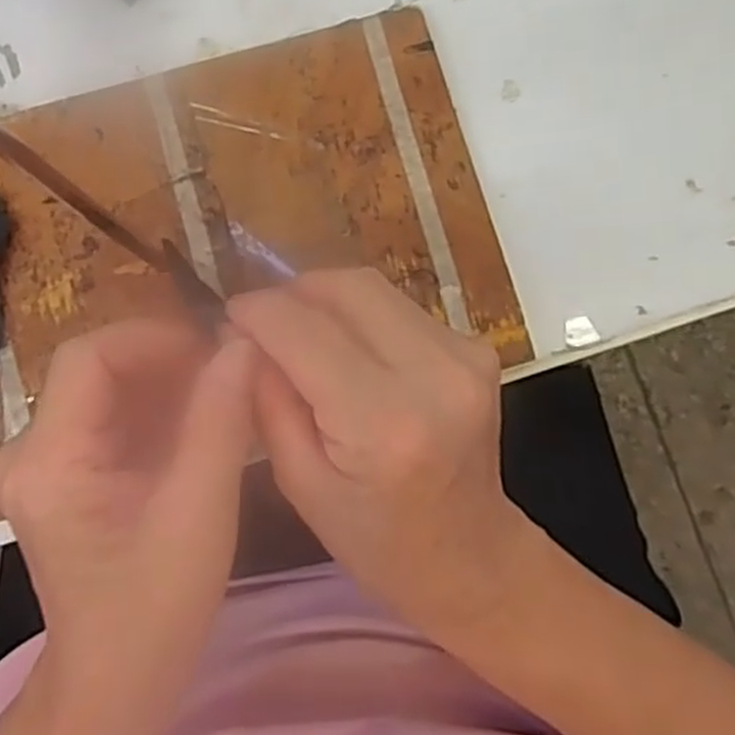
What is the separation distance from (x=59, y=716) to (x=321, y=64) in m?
0.28

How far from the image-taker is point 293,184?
14.23 inches

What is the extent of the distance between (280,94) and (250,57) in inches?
0.91

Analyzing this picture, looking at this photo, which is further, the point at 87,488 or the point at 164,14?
the point at 164,14

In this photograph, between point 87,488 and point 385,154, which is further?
point 385,154

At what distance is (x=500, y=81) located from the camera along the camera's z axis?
0.39m

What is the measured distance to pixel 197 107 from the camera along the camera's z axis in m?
0.35

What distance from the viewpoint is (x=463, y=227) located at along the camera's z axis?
0.38m

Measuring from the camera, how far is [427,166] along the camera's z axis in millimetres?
371

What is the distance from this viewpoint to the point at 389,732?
0.984 feet

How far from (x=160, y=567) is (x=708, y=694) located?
7.31 inches

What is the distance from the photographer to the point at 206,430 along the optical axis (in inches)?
9.07

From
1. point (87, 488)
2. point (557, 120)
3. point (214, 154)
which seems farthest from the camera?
point (557, 120)

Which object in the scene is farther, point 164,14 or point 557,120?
point 557,120

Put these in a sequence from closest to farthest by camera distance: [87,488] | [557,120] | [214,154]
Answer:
[87,488] < [214,154] < [557,120]

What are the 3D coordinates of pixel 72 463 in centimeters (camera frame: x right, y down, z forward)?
(-8.1, 2.5, 21.6)

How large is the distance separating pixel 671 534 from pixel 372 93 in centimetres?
101.8

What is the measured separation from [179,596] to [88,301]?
17.1 centimetres

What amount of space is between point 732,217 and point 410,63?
0.17 m

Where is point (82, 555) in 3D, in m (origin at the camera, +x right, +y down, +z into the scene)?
(-0.077, 0.048, 0.216)

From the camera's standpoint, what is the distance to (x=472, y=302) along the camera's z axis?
1.239ft

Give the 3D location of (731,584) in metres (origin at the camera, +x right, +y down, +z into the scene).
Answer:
(0.477, 0.271, 1.242)

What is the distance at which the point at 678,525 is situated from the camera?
4.048ft
